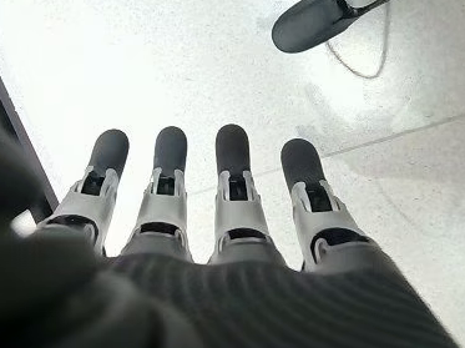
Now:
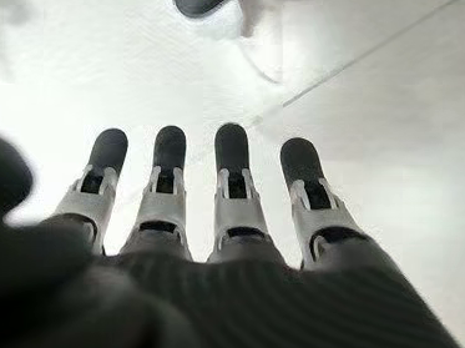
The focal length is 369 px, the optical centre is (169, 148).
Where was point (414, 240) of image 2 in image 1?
out of view
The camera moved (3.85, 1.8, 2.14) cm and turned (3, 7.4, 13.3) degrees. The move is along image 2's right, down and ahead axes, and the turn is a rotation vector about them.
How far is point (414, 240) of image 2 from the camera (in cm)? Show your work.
In image 1: out of view, so can't triangulate
Depth ~ 53.2 cm
